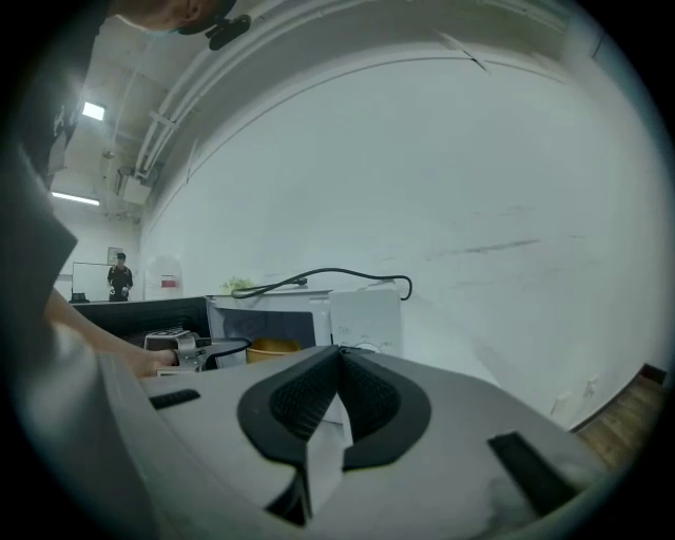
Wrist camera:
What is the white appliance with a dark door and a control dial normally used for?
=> Heating or cooking food
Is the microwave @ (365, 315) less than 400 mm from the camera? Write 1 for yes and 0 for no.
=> 1
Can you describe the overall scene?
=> A fisheye view shows a gripper with black textured fingers in front of a white microwave, with a black cable lying along the top and a plain white wall behind. A person's arm reaches in from the left, and another person in dark clothes stands in the background. Pipes and bright lights run along the ceiling.
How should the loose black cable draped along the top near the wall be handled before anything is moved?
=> Move it clear first so that the gripper doesn't snag or pull on it.
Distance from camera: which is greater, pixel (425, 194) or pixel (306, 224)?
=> pixel (306, 224)
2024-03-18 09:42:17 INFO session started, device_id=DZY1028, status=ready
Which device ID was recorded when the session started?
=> DZY1028
